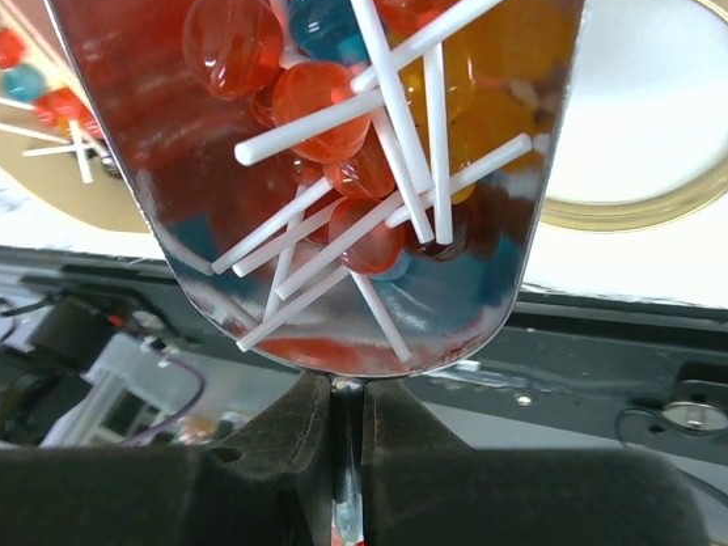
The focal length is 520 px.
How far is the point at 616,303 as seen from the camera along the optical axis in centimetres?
21.9

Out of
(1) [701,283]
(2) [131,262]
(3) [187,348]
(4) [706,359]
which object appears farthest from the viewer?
(3) [187,348]

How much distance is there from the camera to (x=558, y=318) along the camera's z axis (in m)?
0.25

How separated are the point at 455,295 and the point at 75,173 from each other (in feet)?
0.76

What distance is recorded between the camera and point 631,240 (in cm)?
18.6

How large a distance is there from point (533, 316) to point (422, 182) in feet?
0.64

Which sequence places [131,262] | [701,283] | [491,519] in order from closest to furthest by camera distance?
1. [491,519]
2. [701,283]
3. [131,262]

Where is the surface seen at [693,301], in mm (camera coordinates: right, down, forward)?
(131, 11, 200)

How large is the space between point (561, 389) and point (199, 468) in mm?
303

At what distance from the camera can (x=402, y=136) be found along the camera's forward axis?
77mm

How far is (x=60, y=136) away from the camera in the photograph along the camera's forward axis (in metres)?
0.25

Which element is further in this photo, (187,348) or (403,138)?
(187,348)

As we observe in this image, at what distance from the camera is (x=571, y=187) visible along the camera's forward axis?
0.17 metres

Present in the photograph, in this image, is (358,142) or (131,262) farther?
(131,262)

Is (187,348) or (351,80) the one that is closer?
(351,80)

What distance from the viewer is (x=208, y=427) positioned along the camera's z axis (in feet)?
2.80

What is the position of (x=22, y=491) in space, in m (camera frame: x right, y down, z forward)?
(-0.022, 0.014, 0.033)

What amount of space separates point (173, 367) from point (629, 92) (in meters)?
0.59

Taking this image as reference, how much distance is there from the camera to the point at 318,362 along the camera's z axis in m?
0.10

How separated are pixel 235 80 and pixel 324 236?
30 millimetres

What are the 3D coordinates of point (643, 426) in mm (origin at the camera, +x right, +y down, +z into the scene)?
(167, 91, 297)

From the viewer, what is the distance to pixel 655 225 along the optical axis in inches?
6.44
